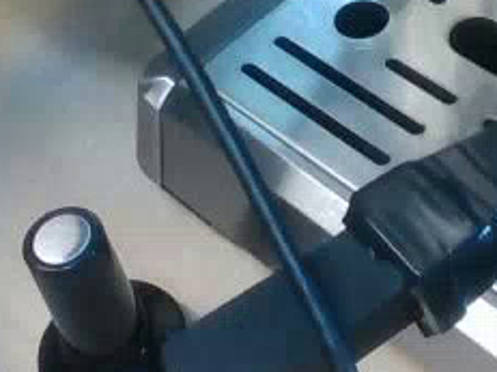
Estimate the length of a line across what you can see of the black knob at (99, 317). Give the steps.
Real size ≈ 4.4 cm
Opposite edges: (48, 324), (178, 307)
Size in the image = √((178 − 48)² + (324 − 307)²) = 131 px
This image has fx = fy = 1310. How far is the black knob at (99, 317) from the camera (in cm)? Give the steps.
Depth = focal length × real size / size in the image = 1310 × 4.4 / 131 = 44.0 cm
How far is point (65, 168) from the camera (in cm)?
49.5
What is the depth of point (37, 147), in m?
0.504
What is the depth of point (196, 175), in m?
0.441
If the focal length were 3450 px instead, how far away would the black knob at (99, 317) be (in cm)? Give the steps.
Depth = focal length × real size / size in the image = 3450 × 4.4 / 131 = 115.9 cm
